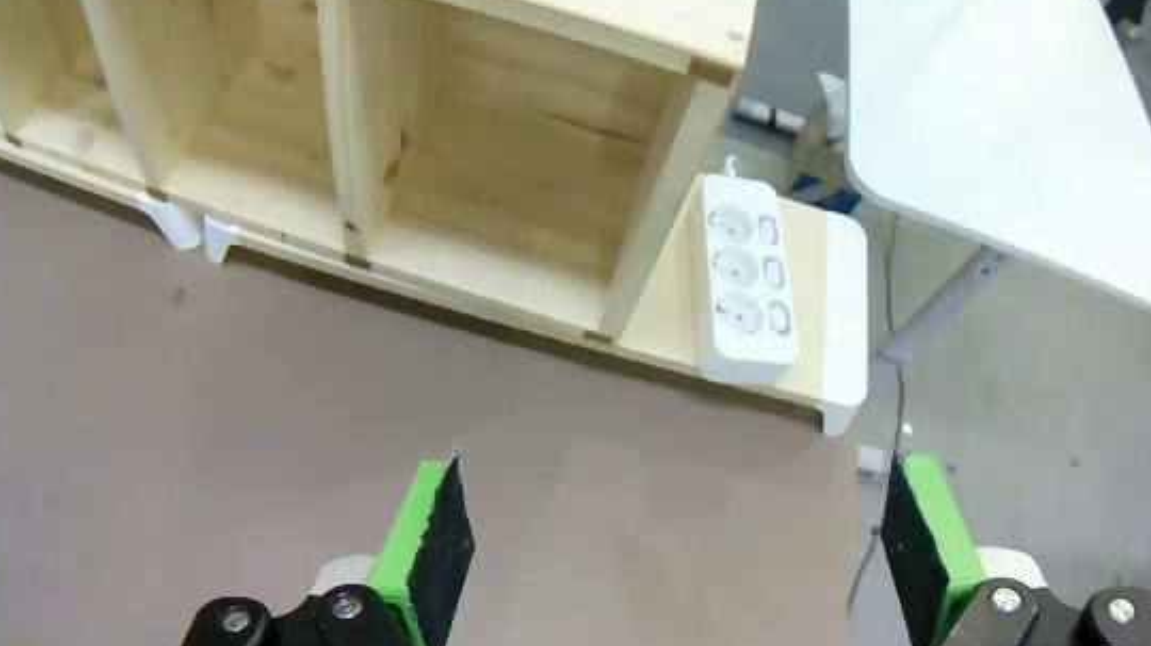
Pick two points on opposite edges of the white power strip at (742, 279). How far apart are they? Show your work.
Actual span ≈ 7.5 cm
Edges: (696, 282), (789, 276)
Apparent span = √((789 - 696)² + (282 - 276)²) = 93 px
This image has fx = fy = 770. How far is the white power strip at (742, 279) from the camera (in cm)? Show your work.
Distance from the camera = focal length · actual span / apparent span = 770 · 7.5 / 93 = 62.1 cm
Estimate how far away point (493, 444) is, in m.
0.56
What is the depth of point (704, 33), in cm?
35.0
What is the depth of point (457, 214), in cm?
58.2
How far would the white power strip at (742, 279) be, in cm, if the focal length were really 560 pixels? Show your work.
Distance from the camera = focal length · actual span / apparent span = 560 · 7.5 / 93 = 45.2 cm
